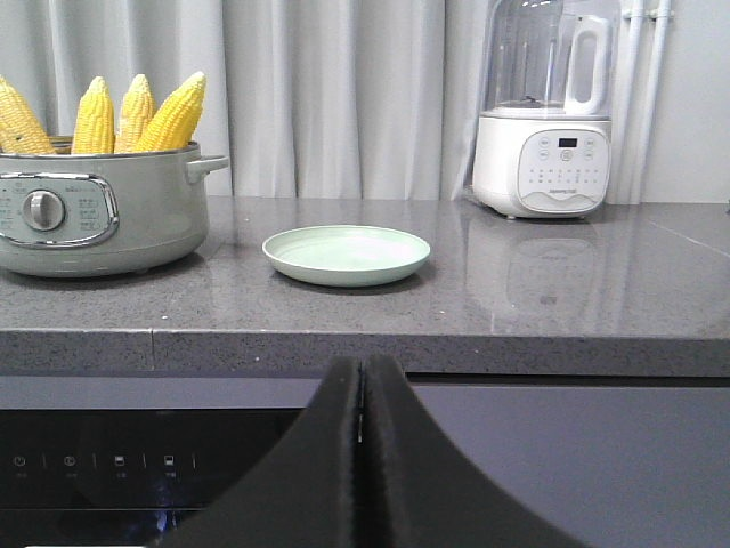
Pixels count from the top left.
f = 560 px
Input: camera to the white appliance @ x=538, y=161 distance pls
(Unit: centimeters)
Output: Its depth is about 88.7 cm.
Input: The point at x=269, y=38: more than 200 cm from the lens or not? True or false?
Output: False.
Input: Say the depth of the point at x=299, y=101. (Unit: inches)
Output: 41.9 in from the camera.
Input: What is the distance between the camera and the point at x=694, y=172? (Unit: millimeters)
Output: Looks like 1123 mm.
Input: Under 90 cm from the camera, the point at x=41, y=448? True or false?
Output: True.
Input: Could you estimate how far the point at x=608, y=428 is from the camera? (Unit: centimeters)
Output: It's roughly 55.0 cm from the lens.
